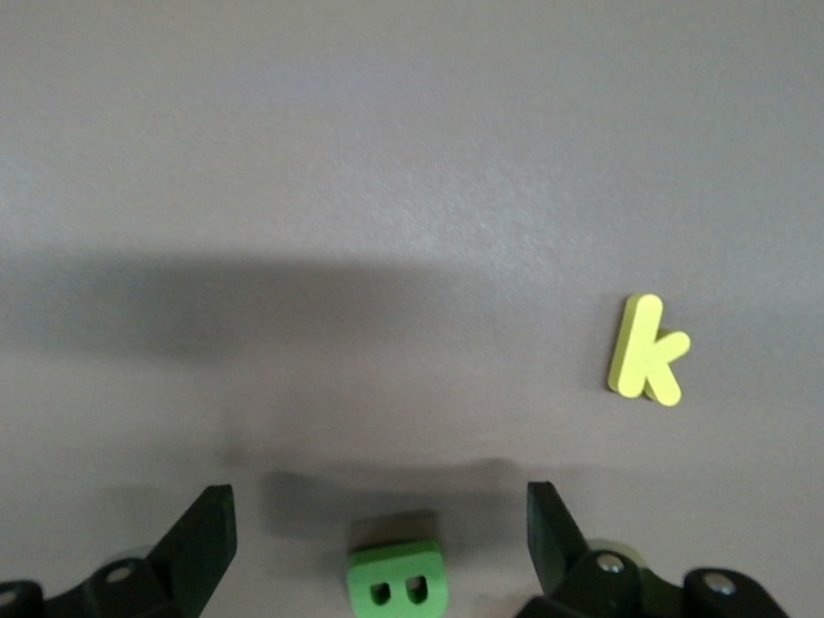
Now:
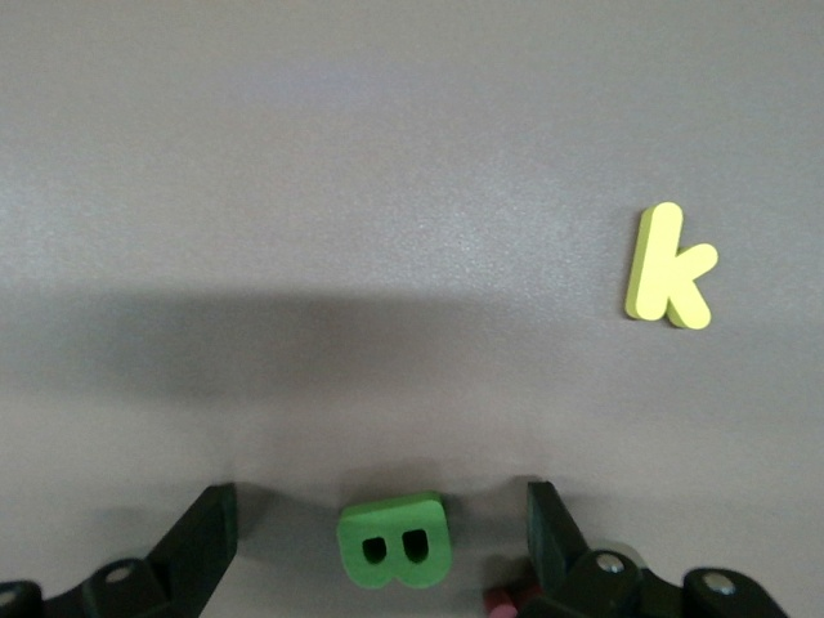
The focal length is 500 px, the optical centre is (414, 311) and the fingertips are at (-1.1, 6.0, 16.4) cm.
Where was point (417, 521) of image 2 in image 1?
[418, 568]
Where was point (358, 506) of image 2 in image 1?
[365, 553]
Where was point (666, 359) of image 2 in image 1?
[641, 428]
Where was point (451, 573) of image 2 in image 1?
[446, 611]
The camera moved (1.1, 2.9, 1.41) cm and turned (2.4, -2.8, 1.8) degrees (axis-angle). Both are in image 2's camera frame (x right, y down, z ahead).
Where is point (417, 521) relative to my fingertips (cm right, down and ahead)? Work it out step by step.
Same point in image 1: (418, 568)
Lens distortion: small
Corrected for the turn = (418, 568) rotated by (-2.4, 2.8, -1.8) degrees = (451, 595)
Shift in y = 595 − 521 = 74 px
Pixels from centre = 595 − 311 = 284 px
Depth = (focal length × move down − pixels from centre × move ahead) ÷ shift = (500 × 2.9 − 284 × 1.41) ÷ 74 = (1450 − 400.44) ÷ 74 = 1049.56 ÷ 74 = 14.2 cm
Right of the camera = (x − centre x) × depth ÷ focal length = (417 − 414) × 14.2 ÷ 500 = 0.1 cm
Down from the camera = (y − centre y) × depth ÷ focal length = (521 − 311) × 14.2 ÷ 500 = 6.0 cm
From the fingertips = (right, down, depth) − fingertips = (0.1, 6.0, 14.2) − (-1.1, 6.0, 16.4) = (1.2, 0.0, -2.2) cm
Between the fingers? yes
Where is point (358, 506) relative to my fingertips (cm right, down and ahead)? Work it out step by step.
Same point in image 1: (365, 553)
Lens distortion: small
Corrected for the turn = (365, 553) rotated by (-2.4, 2.8, -1.8) degrees = (397, 580)
Shift in y = 580 − 506 = 74 px
Pixels from centre = 580 − 311 = 269 px
Depth = (focal length × move down − pixels from centre × move ahead) ÷ shift = (500 × 2.9 − 269 × 1.41) ÷ 74 = (1450 − 379.29) ÷ 74 = 1070.71 ÷ 74 = 14.5 cm
Right of the camera = (x − centre x) × depth ÷ focal length = (358 − 414) × 14.5 ÷ 500 = -1.6 cm
Down from the camera = (y − centre y) × depth ÷ focal length = (506 − 311) × 14.5 ÷ 500 = 5.7 cm
From the fingertips = (right, down, depth) − fingertips = (-1.6, 5.7, 14.5) − (-1.1, 6.0, 16.4) = (-0.5, -0.3, -1.9) cm
Between the fingers? yes
